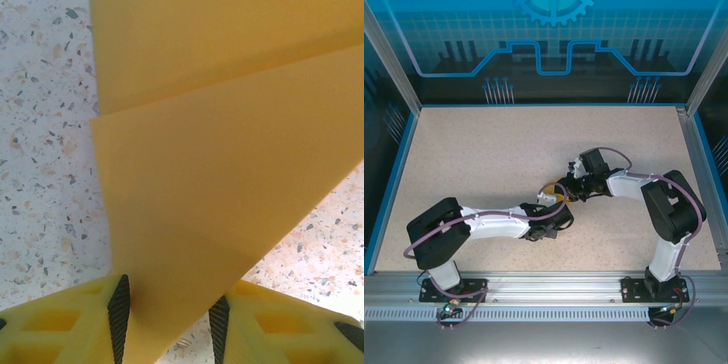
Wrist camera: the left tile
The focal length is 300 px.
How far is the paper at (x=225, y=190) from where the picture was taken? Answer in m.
0.093 metres
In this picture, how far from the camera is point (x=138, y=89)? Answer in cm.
10.4 centimetres
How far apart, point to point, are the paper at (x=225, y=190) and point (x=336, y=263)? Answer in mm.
51 millimetres
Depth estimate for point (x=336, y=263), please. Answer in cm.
10.7 centimetres
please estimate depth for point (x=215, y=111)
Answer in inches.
3.7 inches
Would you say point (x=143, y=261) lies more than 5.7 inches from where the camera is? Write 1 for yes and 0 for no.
0
